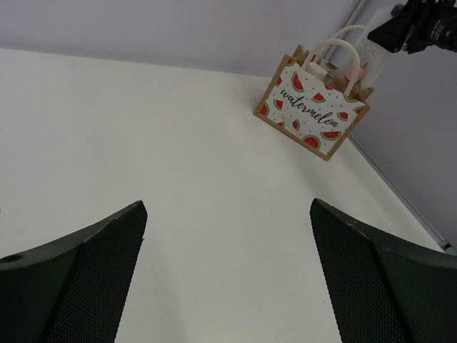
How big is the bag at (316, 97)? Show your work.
Real span ≈ 23.3 cm
Endpoints: (291, 137), (350, 45)
Apparent span = √((350 - 291)² + (137 - 45)²) = 109 px
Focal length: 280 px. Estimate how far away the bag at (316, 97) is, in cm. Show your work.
Depth = focal length · real span / apparent span = 280 · 23.3 / 109 = 59.9 cm
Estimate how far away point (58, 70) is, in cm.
53.9
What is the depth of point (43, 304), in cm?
6.8
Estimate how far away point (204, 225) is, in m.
0.430
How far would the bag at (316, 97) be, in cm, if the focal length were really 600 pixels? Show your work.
Depth = focal length · real span / apparent span = 600 · 23.3 / 109 = 128.3 cm
